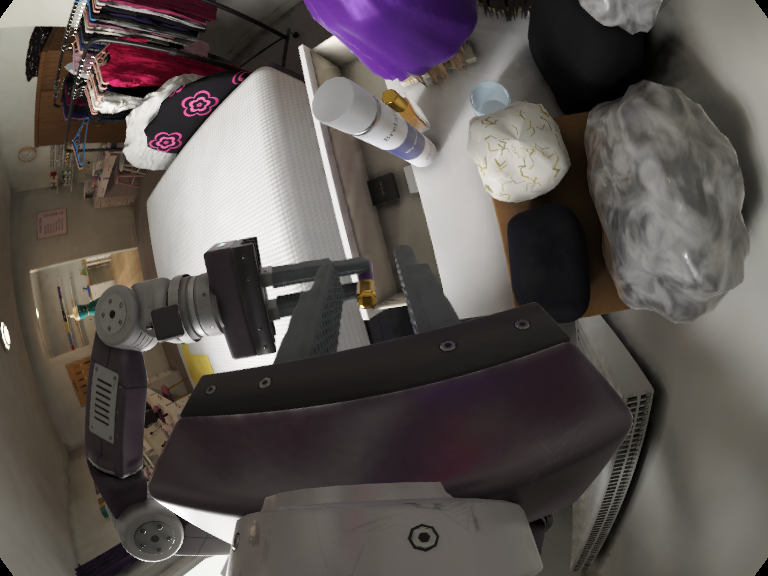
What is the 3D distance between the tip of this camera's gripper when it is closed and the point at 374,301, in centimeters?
5.7

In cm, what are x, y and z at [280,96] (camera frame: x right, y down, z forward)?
(-35.7, -66.1, 77.6)

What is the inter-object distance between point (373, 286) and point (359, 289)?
15 millimetres

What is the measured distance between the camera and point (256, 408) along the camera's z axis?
0.06 m

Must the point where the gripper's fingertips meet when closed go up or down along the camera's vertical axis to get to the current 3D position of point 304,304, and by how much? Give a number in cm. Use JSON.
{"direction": "down", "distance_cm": 1.9}

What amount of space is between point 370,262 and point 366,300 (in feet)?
0.32

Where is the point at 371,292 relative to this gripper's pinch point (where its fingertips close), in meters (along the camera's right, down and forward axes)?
(0.000, 0.015, 0.051)

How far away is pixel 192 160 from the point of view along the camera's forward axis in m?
0.97

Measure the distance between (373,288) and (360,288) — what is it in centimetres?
1.1

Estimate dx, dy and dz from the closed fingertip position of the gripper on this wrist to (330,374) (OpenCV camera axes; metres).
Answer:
(-0.003, 0.033, -0.116)

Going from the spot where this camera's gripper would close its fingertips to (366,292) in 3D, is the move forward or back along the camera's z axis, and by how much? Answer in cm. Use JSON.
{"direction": "forward", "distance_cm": 5.0}

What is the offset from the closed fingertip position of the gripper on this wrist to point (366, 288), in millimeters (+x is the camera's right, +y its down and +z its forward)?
(-4, 11, 56)

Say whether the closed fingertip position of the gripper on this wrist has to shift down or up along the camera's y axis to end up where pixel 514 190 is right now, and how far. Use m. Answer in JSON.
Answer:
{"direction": "up", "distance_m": 0.096}

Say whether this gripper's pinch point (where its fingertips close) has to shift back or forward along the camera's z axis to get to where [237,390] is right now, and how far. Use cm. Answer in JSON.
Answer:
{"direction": "back", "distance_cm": 11.5}

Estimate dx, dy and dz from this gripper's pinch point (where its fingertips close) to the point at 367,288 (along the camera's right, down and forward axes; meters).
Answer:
(-0.003, 0.011, 0.056)

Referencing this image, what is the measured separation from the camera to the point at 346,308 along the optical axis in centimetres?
94.5

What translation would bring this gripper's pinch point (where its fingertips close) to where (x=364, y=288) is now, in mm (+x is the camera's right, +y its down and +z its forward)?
(-6, 11, 57)

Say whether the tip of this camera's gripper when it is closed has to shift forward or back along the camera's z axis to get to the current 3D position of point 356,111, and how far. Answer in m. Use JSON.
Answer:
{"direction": "forward", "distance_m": 0.046}

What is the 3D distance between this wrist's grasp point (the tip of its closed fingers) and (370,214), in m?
0.52

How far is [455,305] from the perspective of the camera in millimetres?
498
